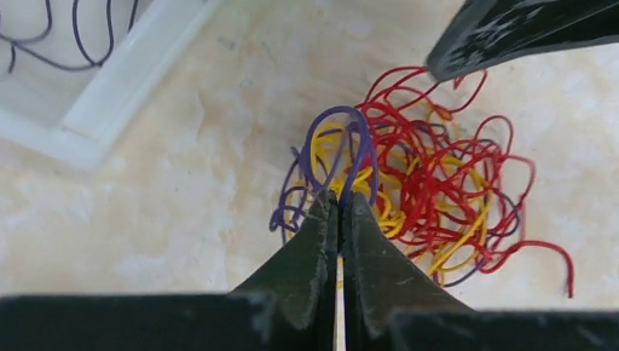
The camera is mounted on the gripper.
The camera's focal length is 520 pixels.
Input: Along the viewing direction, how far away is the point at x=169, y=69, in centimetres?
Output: 29.8cm
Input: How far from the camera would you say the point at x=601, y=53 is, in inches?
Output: 12.0in
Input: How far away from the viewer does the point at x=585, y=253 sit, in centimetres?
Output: 31.2cm
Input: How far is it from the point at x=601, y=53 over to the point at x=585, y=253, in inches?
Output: 4.8in
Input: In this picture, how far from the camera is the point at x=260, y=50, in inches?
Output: 11.8in
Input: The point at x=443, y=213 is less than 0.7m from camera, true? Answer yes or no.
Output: Yes
